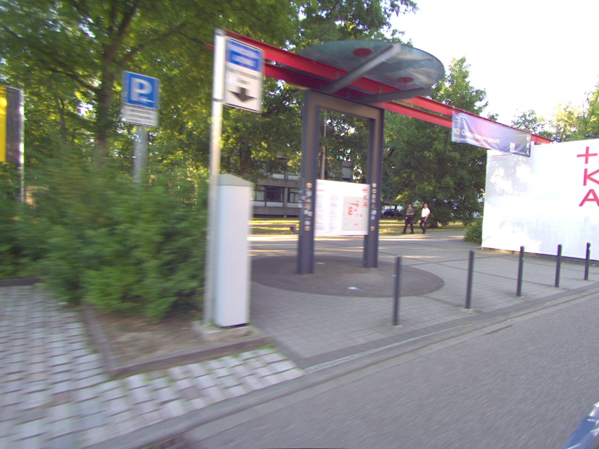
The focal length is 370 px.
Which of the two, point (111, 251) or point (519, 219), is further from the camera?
point (519, 219)

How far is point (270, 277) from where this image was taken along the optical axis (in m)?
7.46

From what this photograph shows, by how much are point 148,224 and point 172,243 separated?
398 millimetres

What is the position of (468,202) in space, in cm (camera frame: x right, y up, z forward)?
(1261, 161, 2744)

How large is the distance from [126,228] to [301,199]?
4.24m

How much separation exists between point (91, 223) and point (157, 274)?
114 cm

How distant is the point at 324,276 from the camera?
7685mm

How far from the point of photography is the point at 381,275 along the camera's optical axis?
805 cm

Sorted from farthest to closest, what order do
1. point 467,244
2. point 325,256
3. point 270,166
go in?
point 270,166, point 467,244, point 325,256

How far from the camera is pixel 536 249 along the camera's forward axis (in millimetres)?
13170

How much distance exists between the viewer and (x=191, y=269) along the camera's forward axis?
5004mm

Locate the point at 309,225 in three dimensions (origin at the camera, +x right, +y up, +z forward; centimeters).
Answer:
(22, -3, 816)

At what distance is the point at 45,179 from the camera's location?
621cm

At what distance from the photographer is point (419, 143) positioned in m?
27.3

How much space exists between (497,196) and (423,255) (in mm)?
5164

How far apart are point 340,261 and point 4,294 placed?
6.76m

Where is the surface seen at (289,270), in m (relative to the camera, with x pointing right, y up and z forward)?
(-0.21, -0.97, 8.20)

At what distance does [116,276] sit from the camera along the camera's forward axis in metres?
4.37

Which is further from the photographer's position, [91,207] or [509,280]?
[509,280]

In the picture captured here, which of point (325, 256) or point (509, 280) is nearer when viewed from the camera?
point (509, 280)

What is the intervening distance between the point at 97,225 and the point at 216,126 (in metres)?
2.15

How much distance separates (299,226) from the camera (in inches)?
316

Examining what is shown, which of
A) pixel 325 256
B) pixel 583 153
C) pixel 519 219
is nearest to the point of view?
pixel 325 256
